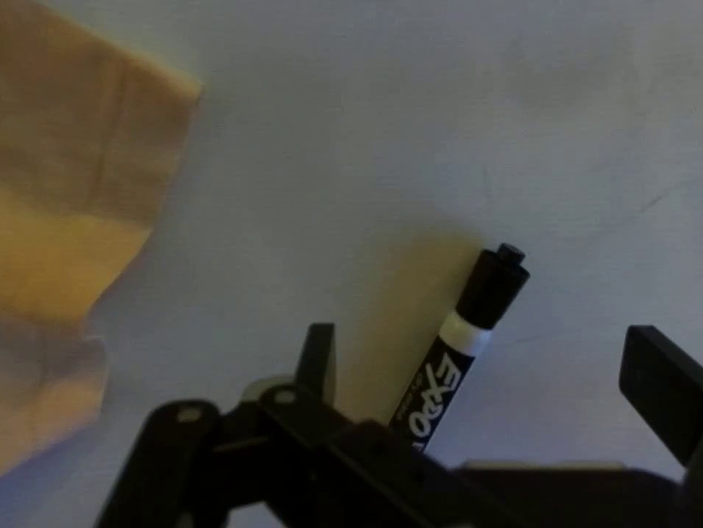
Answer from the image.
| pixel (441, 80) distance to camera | 17 centimetres. |
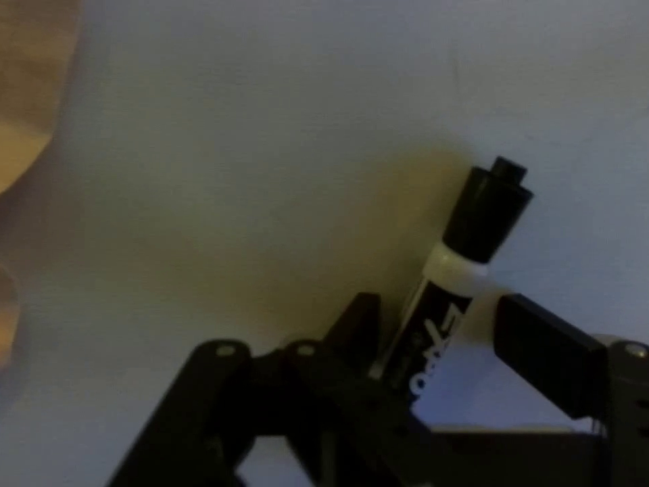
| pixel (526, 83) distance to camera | 14 centimetres. |
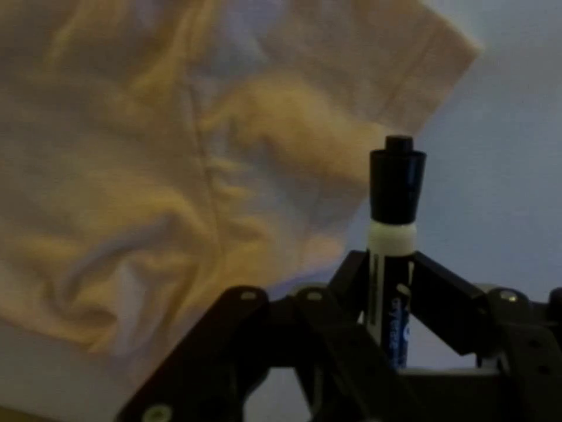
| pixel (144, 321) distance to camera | 27 centimetres. |
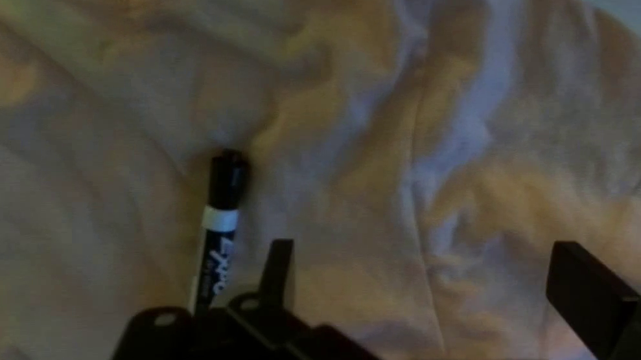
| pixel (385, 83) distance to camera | 22 centimetres. |
